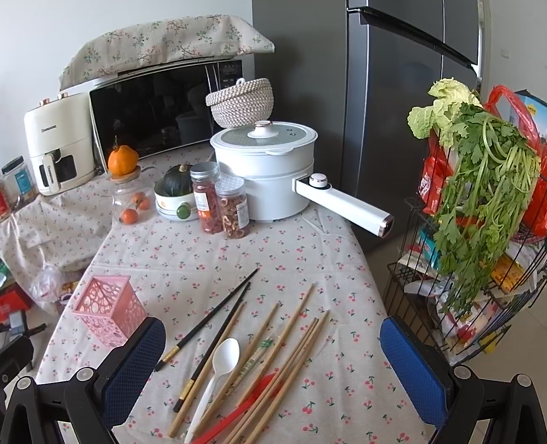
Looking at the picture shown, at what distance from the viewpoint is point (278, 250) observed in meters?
0.505

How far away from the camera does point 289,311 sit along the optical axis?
0.384 m

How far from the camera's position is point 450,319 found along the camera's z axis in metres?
0.369

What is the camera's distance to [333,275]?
0.441m

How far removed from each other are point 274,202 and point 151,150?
0.415m

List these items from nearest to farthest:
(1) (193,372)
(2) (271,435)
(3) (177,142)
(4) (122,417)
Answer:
(4) (122,417), (2) (271,435), (1) (193,372), (3) (177,142)

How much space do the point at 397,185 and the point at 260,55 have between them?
28.49 inches

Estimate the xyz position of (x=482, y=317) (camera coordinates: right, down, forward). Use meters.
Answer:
(0.359, 0.153, 0.312)

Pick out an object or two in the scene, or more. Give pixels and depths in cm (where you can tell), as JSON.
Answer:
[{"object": "white pot", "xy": [268, 168], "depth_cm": 49.2}, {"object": "long handle", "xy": [343, 206], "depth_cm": 44.6}, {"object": "squash bowl", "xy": [177, 201], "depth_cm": 54.7}, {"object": "white spoon", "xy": [218, 373], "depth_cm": 29.2}, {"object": "red utensil", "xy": [226, 424], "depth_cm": 23.2}, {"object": "glass jar", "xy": [128, 206]}]

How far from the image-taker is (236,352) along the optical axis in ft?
1.016

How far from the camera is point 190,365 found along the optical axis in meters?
0.305

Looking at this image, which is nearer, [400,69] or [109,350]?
[109,350]

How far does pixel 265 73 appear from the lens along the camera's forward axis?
897mm

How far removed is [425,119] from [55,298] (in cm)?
103.2

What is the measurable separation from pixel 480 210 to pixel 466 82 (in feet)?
3.231

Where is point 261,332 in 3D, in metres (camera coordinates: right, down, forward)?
(-0.018, 0.158, 0.346)

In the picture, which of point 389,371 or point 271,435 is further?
point 389,371

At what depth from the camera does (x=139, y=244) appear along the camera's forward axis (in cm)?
52.7
